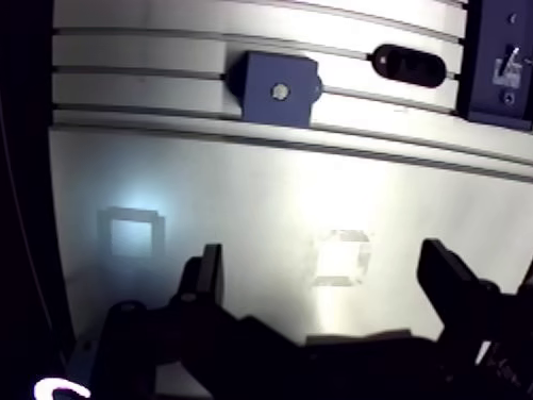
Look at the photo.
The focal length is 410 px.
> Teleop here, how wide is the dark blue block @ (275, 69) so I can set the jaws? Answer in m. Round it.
0.08 meters
